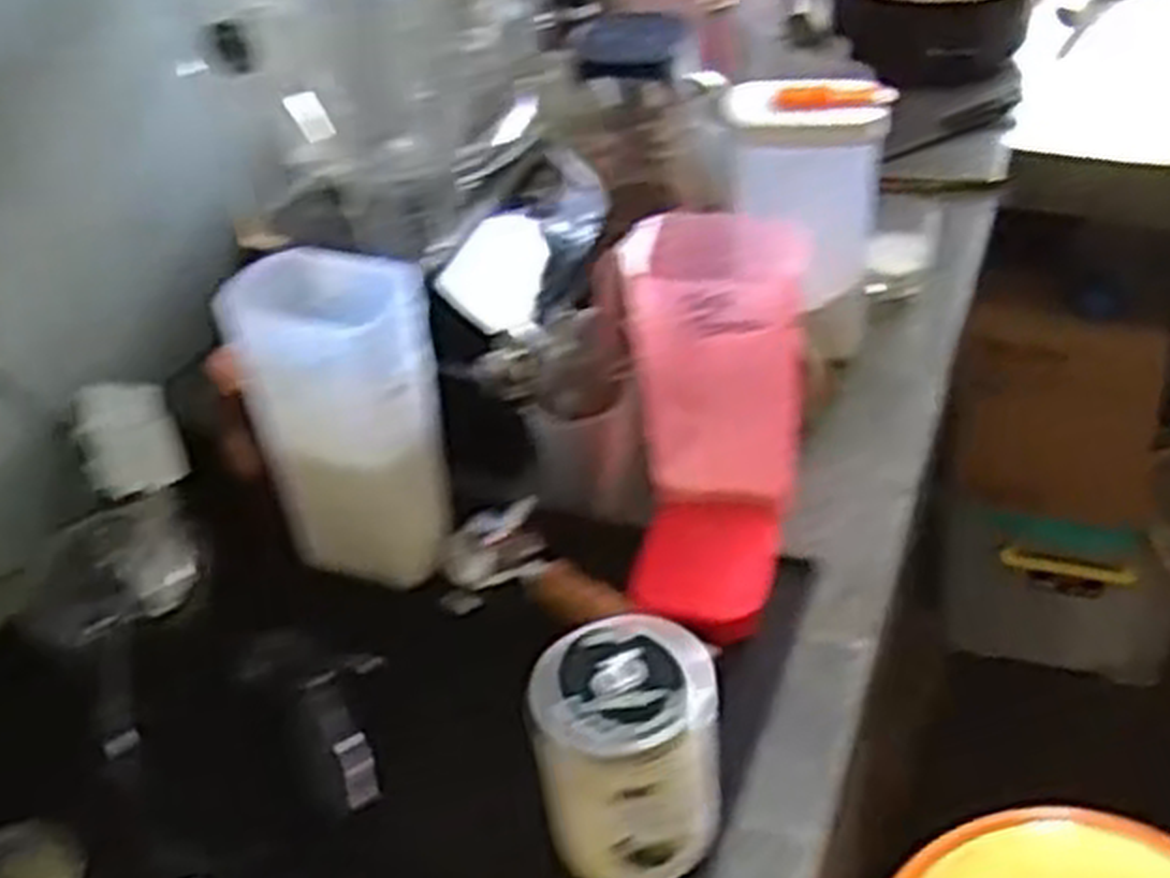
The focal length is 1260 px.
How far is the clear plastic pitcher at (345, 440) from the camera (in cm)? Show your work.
Edge pixels: (315, 248), (362, 581)
Actual size ~ 24.0 cm
Size in the image = sqrt((362 - 315)**2 + (581 - 248)**2) = 336 px
Depth = focal length * actual size / size in the image = 1260 * 24.0 / 336 = 90.0 cm
